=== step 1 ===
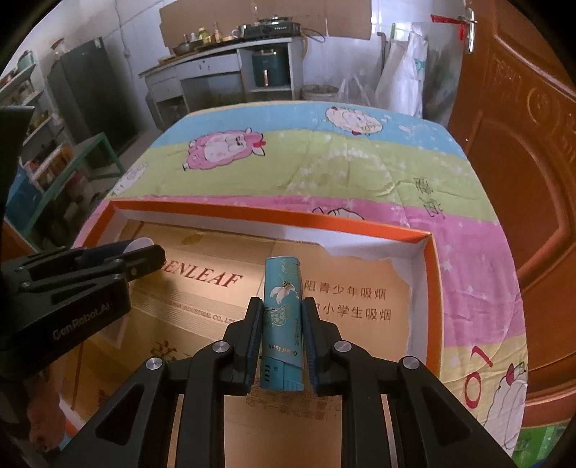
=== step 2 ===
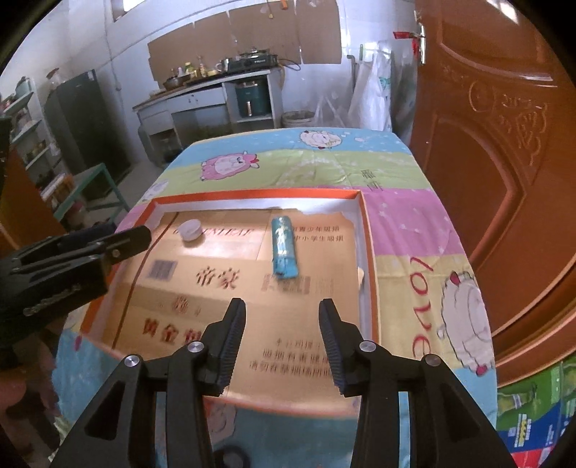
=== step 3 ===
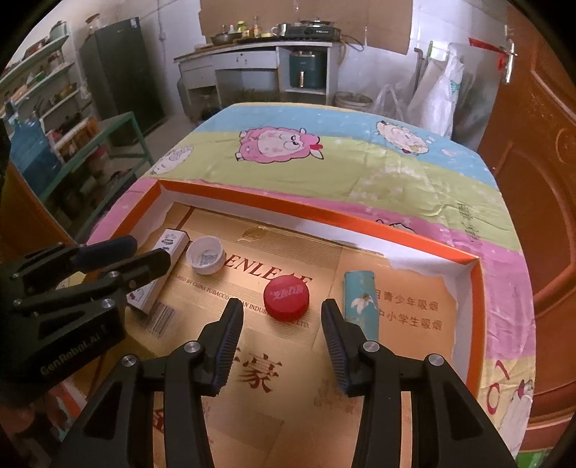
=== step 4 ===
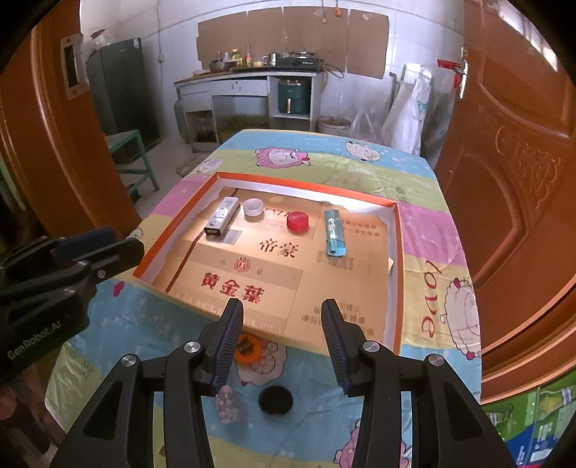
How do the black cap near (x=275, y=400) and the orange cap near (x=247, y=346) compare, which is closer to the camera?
black cap
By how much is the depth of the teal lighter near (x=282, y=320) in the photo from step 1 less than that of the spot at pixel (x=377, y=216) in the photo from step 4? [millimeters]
203
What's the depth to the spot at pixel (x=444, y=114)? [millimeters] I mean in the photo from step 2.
482
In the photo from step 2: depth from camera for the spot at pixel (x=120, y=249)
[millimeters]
112
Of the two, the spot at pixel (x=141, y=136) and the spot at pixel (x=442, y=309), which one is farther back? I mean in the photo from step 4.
spot at pixel (x=141, y=136)
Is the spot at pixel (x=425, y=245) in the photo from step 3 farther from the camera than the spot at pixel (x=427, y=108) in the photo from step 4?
No
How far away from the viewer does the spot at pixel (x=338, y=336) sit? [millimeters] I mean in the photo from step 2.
85
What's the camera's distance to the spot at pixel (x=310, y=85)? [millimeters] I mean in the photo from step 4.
1310
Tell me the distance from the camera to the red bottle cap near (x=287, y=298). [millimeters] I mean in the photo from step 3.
136
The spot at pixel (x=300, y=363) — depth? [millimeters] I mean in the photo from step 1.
100
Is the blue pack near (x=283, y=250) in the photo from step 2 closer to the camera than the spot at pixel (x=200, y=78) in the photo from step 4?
Yes
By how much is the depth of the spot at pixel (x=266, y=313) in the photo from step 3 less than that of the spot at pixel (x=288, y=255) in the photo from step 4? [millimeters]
127
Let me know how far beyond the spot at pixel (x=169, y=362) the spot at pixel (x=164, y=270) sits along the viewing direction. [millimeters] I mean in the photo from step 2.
169
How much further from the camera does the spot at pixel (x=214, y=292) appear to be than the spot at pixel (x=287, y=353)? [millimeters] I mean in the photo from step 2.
41
